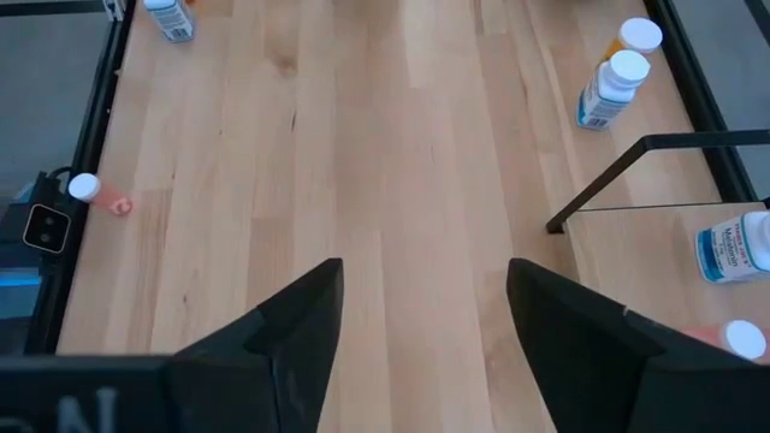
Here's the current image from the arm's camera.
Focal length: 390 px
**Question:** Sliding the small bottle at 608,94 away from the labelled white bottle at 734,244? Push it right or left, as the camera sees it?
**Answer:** Left

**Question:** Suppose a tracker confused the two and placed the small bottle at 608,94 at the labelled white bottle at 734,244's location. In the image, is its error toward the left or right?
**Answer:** Right

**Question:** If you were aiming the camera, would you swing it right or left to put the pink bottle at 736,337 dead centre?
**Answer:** Right

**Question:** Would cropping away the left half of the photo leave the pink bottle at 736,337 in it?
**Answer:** Yes

